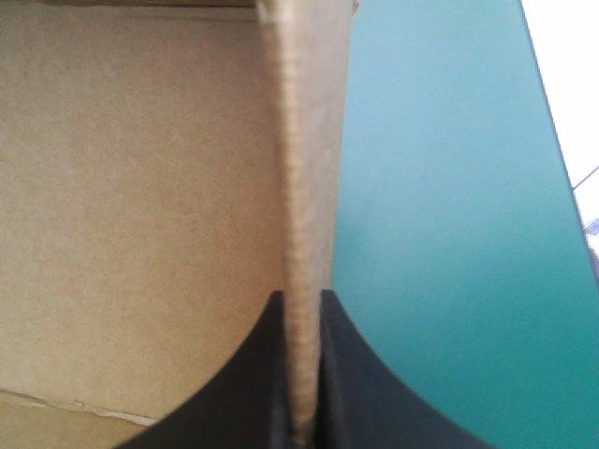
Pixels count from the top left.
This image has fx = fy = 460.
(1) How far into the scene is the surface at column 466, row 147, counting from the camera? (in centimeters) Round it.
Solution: 26 cm
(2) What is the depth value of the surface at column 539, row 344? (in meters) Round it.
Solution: 0.27 m
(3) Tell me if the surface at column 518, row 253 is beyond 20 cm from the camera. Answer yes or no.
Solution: yes
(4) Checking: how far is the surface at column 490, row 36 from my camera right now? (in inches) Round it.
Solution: 10 in
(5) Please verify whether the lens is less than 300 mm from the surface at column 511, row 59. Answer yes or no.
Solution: yes
